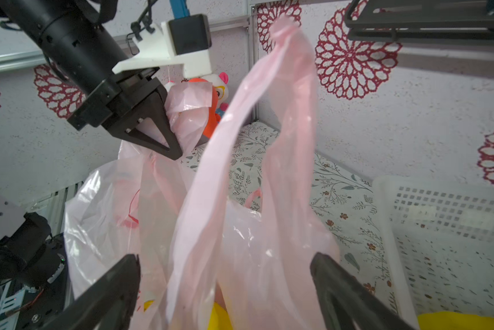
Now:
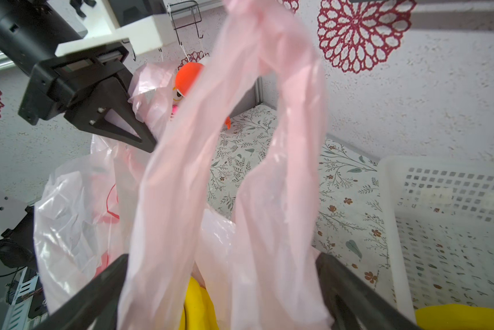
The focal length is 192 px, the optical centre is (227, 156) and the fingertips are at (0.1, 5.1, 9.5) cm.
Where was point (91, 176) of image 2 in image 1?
[117, 181]
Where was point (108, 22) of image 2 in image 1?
[168, 50]
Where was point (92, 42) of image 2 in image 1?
[150, 63]
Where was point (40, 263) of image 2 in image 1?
[70, 261]
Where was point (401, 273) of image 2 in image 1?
[402, 283]
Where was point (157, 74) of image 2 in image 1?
[200, 94]
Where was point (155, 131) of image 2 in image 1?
[183, 141]
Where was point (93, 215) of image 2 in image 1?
[116, 218]
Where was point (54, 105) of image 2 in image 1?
[109, 114]
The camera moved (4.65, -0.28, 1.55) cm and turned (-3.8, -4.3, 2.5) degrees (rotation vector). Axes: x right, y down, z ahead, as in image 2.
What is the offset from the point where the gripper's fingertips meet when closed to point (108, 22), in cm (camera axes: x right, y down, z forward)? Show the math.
In image 1: (168, 50)
Lens distortion: small
Corrected for the turn = (168, 50) rotated by (3.8, 4.3, -2.5) degrees = (177, 38)
Parallax in x = 177 - 108 = 69 px
Pixels from centre = 177 - 227 = -50 px
Depth = (focal length * move right - pixels from centre * move ahead) / parallax = (192 * 4.65 - (-50) * 1.55) / 69 = (892.8 - (-77.5)) / 69 = 970.3 / 69 = 14.1 cm
Right of the camera: about -8.8 cm
Down from the camera: about -9.2 cm
From the fingertips = (right, down, depth) - fingertips = (-8.8, -9.2, 14.1) - (0.1, 5.1, 9.5) = (-8.9, -14.3, 4.6) cm
Between the fingers? no
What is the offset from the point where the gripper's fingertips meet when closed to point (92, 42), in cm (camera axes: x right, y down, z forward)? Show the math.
In image 1: (150, 63)
Lens distortion: small
Corrected for the turn = (150, 63) rotated by (3.8, 4.3, -2.5) degrees = (160, 53)
Parallax in x = 160 - 92 = 68 px
Pixels from centre = 160 - 227 = -67 px
Depth = (focal length * move right - pixels from centre * move ahead) / parallax = (192 * 4.65 - (-67) * 1.55) / 68 = (892.8 - (-103.85)) / 68 = 996.65 / 68 = 14.7 cm
Right of the camera: about -10.3 cm
Down from the camera: about -8.1 cm
From the fingertips = (right, down, depth) - fingertips = (-10.3, -8.1, 14.7) - (0.1, 5.1, 9.5) = (-10.4, -13.2, 5.2) cm
Between the fingers? no
